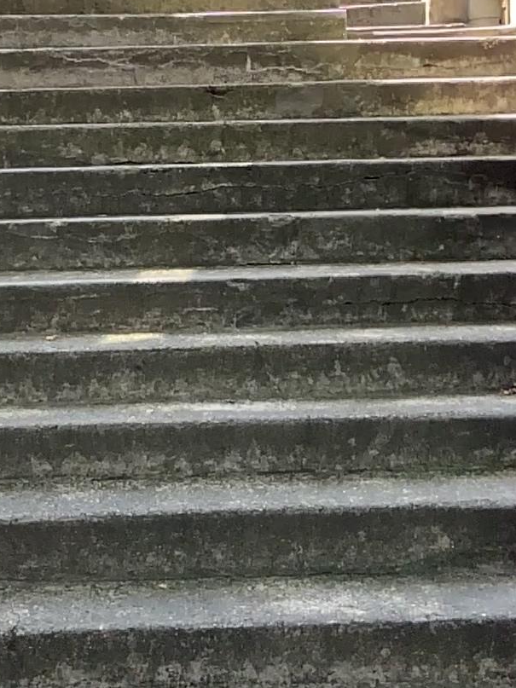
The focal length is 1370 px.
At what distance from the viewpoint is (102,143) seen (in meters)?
4.86

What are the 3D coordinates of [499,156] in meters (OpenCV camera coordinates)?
(0.83, -0.65, 4.73)

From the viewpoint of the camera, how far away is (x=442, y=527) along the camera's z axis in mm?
3298

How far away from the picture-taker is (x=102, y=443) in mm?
3542

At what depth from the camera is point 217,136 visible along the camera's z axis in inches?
193

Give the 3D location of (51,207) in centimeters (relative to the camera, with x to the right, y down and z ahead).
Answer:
(-68, -45, 446)

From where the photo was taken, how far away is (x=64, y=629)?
3.00 meters

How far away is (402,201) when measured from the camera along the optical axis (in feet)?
14.8

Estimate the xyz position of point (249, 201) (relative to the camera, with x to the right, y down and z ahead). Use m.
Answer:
(-0.03, -0.47, 4.51)

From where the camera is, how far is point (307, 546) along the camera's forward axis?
10.6 feet

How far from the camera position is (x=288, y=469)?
3.47 m

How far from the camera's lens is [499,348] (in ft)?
12.8
